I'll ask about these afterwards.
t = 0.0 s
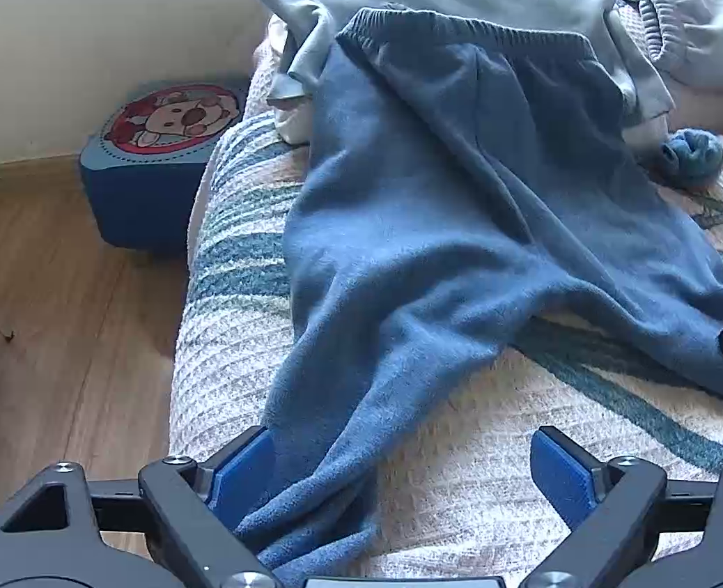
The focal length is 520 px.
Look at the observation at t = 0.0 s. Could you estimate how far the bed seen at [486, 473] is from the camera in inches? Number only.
8.0

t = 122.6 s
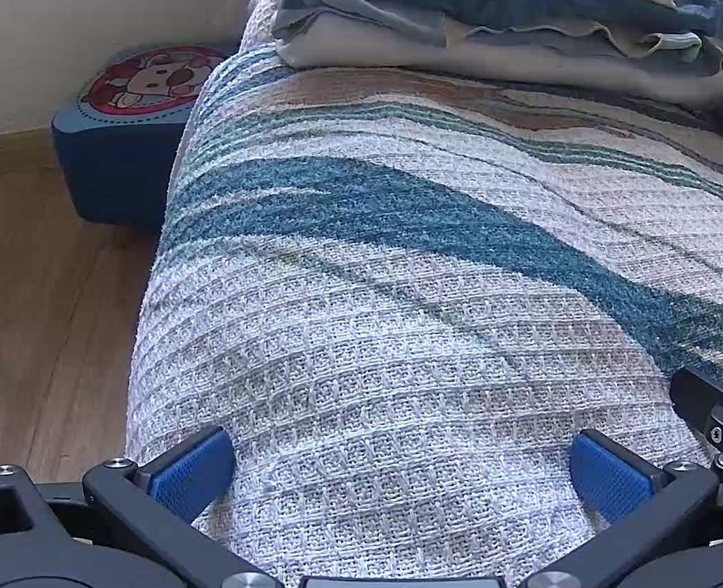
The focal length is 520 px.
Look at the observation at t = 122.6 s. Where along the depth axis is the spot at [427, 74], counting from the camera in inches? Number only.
10.5

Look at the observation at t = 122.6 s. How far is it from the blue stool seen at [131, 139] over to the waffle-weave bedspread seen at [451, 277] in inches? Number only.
19.9

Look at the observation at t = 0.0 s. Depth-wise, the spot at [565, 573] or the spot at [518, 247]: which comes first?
spot at [565, 573]

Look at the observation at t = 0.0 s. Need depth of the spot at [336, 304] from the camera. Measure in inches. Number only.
8.4

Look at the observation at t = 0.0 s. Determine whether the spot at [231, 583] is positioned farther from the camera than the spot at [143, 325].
No.

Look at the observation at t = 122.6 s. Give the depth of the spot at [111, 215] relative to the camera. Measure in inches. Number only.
25.0

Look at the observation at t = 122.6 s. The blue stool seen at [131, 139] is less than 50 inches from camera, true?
Yes.

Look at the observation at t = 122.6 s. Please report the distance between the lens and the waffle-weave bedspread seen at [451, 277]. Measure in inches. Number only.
6.7

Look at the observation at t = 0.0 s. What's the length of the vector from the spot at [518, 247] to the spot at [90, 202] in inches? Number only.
24.5

